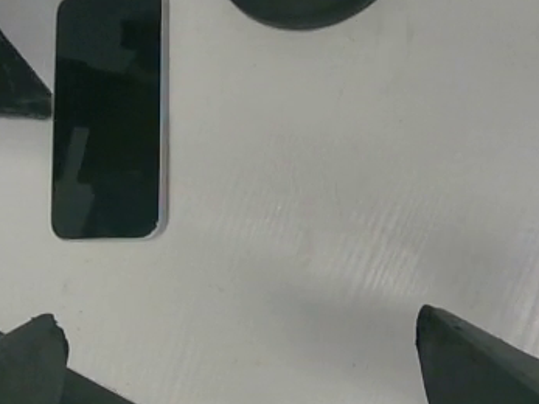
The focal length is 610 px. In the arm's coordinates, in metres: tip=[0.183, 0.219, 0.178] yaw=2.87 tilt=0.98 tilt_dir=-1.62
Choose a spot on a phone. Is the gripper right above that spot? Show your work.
Phone: at (111, 66)
Spot straight below the gripper: (349, 306)
Offset right in the image ≈ -0.133 m
Offset up in the image ≈ 0.138 m
Image right, in the arm's axes = (cos(yaw), sin(yaw)) = (cos(2.87), sin(2.87)) = (-0.963, 0.268)
Image up, in the arm's axes = (-sin(yaw), cos(yaw)) = (-0.268, -0.963)
Move = offset right × image right + offset up × image up = -0.133 × (-0.963, 0.268) + 0.138 × (-0.268, -0.963) = (0.091, -0.169) m
Target = tip + move = (0.183, 0.219) + (0.091, -0.169) = (0.274, 0.050) m
Distance to move = √(0.091² + (-0.169)²) = 0.192 m
Lined up (within 0.02 m)? 0.192 ≥ 0.02, so no
